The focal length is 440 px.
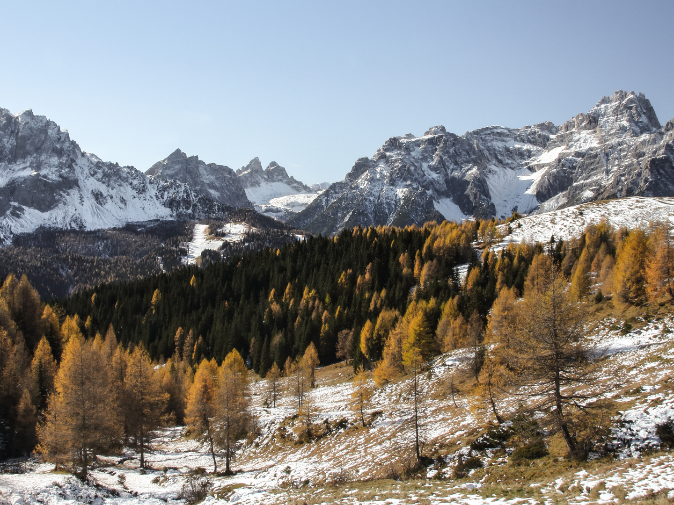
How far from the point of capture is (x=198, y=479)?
33839mm

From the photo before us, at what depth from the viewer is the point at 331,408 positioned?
50.5 meters

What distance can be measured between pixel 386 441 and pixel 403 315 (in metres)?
45.7

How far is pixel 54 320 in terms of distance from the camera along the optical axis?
66322 mm

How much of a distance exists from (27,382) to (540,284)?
4808cm

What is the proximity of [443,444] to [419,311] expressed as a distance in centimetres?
2871

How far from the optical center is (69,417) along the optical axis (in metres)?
31.5

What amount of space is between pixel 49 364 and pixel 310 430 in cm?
3092

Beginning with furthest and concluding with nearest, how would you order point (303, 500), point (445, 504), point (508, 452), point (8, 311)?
1. point (8, 311)
2. point (508, 452)
3. point (303, 500)
4. point (445, 504)

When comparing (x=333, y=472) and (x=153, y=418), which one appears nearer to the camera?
(x=333, y=472)

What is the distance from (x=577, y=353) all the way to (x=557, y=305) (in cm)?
255

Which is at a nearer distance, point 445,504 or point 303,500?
point 445,504

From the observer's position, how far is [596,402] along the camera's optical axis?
76.1 ft

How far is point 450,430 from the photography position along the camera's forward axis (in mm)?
34247

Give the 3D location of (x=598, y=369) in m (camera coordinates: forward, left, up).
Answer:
(36.92, -20.09, -9.17)

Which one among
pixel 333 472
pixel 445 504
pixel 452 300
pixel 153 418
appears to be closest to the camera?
pixel 445 504

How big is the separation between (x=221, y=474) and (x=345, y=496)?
1847 centimetres

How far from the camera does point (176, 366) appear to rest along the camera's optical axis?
7241 centimetres

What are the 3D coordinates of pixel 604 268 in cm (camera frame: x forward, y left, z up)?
(6831, -3806, -235)

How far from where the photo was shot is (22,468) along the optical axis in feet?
107

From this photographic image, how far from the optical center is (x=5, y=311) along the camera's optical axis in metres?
51.6

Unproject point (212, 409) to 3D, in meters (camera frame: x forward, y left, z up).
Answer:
(41.72, 12.31, -15.32)
